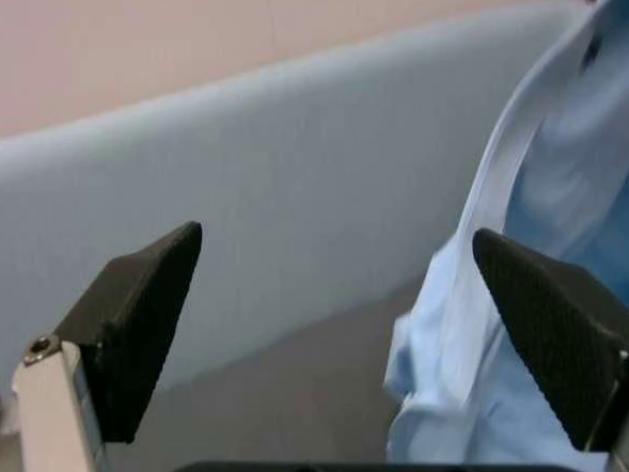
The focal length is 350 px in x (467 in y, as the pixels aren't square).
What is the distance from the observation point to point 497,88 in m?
0.712

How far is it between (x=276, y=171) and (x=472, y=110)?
413 millimetres

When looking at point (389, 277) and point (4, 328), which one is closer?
point (4, 328)

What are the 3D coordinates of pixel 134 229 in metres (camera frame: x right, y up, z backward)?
(-0.304, 0.009, -0.573)

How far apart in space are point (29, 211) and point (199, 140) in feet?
0.874

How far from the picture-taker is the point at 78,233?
0.546 metres

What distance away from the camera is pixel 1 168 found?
492 millimetres

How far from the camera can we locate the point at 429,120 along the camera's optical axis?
0.685 meters

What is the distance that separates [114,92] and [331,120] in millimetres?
386

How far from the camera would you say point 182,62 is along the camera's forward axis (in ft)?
2.043

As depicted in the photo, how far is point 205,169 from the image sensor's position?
587 millimetres

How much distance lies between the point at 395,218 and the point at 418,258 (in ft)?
0.314

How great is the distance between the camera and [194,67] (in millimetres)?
633

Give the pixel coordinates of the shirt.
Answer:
[546,194]

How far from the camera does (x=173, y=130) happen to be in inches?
21.99

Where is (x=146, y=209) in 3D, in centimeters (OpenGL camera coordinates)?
(-28.2, 3.3, -57.2)
